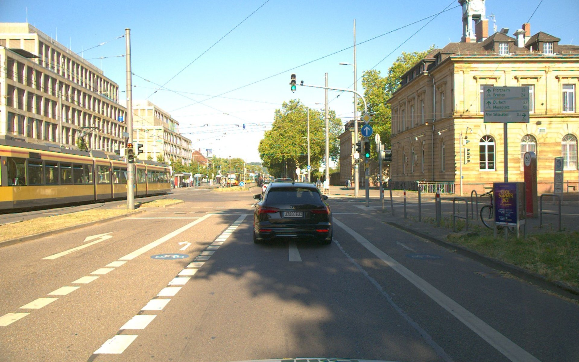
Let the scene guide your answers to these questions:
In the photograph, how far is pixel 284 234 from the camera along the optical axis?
10.4 metres

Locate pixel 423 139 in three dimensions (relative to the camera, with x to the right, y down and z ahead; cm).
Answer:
(1197, -343, 4506)

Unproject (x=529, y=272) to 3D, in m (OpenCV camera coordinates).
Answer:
(3.66, 1.40, 7.56)

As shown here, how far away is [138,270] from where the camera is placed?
8.10 metres

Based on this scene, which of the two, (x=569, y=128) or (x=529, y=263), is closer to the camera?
(x=529, y=263)

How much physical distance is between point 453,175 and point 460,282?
33396 mm

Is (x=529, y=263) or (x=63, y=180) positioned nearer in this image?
(x=529, y=263)

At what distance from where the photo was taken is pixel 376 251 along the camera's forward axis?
10.4m

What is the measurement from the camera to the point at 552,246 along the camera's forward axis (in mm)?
9084

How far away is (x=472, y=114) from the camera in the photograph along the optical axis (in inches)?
1518

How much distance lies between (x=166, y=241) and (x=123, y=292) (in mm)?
5366

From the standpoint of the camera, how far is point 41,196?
24953 mm

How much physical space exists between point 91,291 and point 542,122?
39911mm

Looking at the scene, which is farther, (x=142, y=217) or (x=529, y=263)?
(x=142, y=217)

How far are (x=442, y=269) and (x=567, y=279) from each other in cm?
194

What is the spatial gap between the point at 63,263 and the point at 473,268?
7.27m

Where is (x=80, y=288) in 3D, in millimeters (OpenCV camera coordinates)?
(-2951, 1453, 6726)

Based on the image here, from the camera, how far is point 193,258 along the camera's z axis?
936 centimetres

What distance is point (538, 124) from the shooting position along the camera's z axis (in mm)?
38996

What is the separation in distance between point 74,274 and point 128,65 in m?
18.6

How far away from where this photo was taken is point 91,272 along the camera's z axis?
25.9 feet

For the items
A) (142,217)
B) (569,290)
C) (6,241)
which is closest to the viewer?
(569,290)

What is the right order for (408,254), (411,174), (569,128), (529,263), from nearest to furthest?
(529,263) → (408,254) → (569,128) → (411,174)
